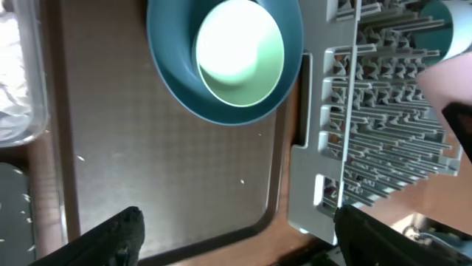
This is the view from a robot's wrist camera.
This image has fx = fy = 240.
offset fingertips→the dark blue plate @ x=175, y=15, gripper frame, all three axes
7cm to the left; 7cm up; 23cm forward
